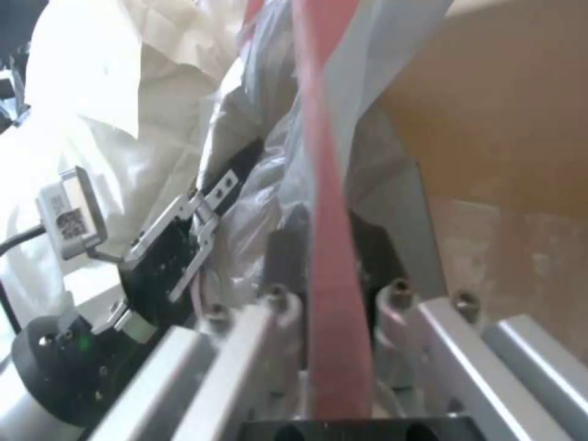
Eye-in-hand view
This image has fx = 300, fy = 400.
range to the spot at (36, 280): 40.8 centimetres.
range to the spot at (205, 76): 48.2 centimetres.
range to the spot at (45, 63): 42.2 centimetres.
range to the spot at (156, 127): 47.3 centimetres.
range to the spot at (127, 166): 45.6 centimetres.
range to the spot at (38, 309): 41.0 centimetres.
